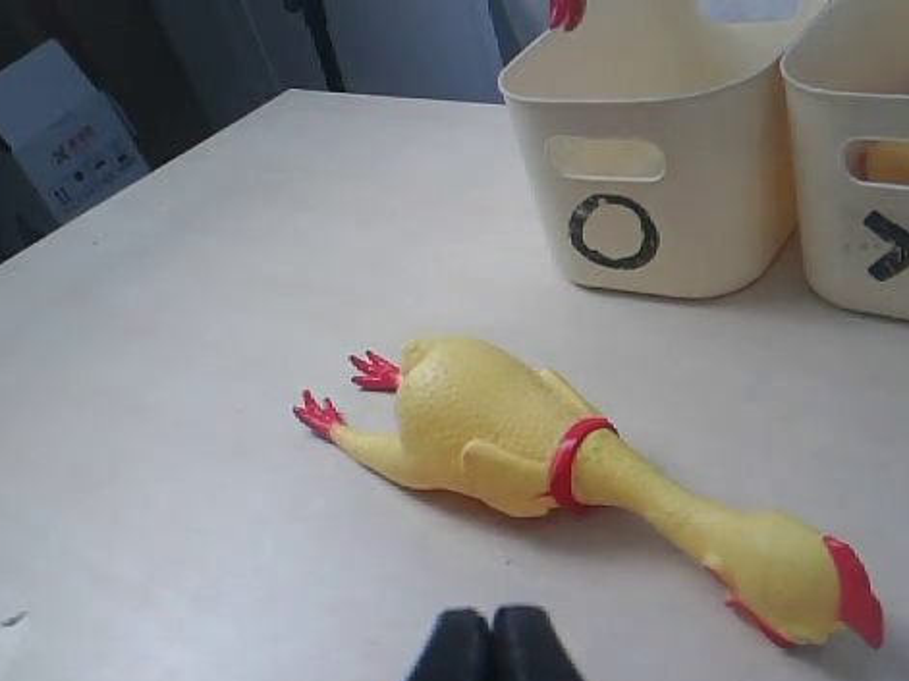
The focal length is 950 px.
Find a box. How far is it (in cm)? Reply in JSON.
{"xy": [66, 136], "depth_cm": 165.7}
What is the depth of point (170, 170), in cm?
104.3
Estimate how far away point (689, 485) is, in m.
0.497
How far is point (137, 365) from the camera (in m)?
0.735
